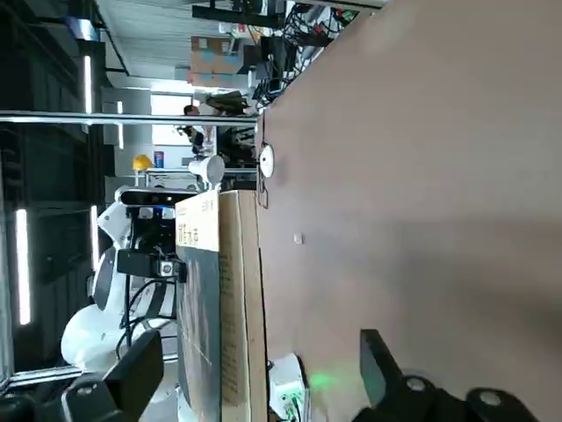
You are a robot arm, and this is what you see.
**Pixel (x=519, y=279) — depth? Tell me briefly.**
That's 37.6cm.

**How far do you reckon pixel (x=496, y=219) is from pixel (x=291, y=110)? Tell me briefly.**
88.0cm or so.

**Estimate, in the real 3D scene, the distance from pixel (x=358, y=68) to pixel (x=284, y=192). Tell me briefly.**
Estimated: 64.2cm.

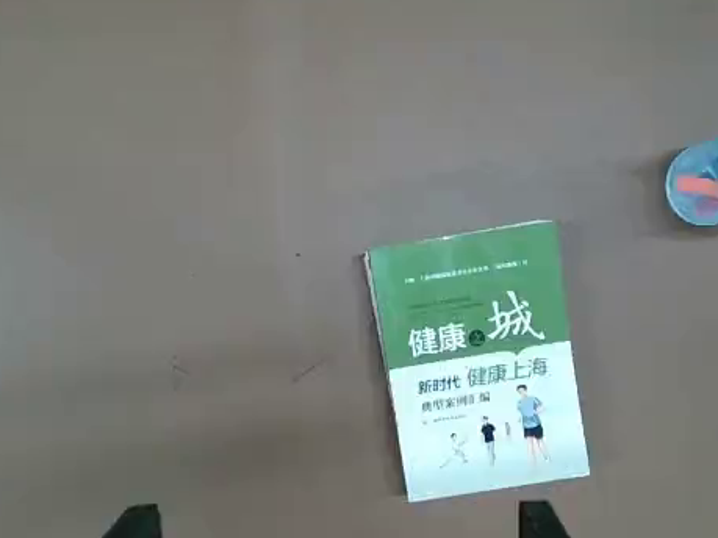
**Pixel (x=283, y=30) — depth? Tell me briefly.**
That's 60.4cm.

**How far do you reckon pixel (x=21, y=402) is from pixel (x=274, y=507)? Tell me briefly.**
26.8cm or so.

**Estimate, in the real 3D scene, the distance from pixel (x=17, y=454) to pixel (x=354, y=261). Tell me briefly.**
Estimated: 37.9cm.

